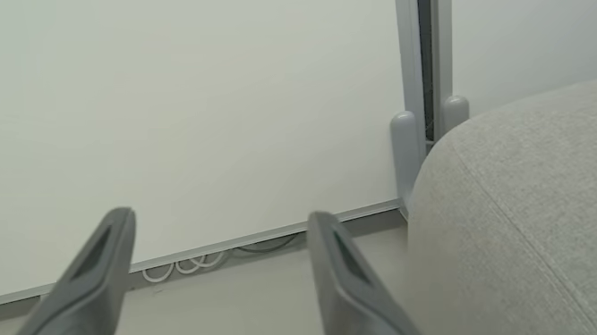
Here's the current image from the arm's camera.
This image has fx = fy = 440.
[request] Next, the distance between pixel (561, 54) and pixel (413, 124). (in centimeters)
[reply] Around 23.5 cm, point to point.
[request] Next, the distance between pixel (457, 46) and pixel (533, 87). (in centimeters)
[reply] Around 14.9 cm, point to point.
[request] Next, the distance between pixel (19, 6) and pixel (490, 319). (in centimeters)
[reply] Around 64.5 cm, point to point.
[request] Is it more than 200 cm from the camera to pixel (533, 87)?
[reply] No
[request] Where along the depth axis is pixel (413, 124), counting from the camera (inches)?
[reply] Close to 28.8 in.
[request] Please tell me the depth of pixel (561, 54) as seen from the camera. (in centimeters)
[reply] Maybe 72.7 cm.
